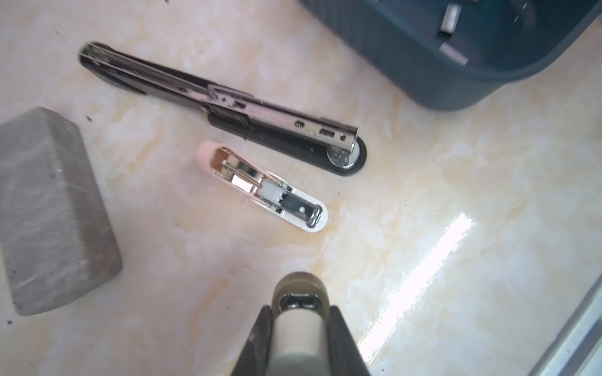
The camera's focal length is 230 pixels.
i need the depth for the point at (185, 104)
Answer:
0.214 m
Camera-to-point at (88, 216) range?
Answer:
0.196 m
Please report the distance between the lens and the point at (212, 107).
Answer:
0.199 m
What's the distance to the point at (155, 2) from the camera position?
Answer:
0.256 m
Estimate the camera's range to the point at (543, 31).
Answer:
0.191 m
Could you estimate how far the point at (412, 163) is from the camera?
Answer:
0.204 m
